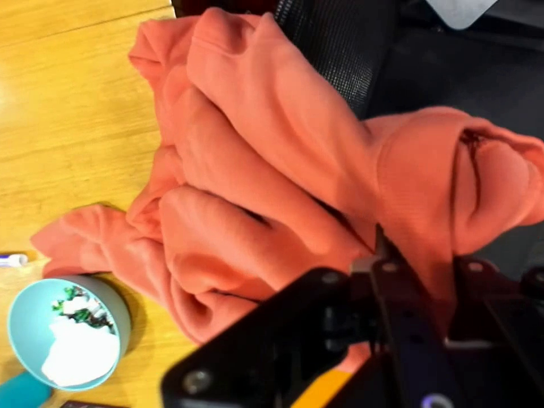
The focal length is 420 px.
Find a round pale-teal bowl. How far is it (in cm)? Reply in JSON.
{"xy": [29, 323], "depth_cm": 63.6}
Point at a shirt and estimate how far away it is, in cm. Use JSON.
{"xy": [283, 170], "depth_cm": 18.0}
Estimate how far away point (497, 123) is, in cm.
80.7
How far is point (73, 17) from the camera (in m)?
0.562
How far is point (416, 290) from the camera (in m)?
0.112
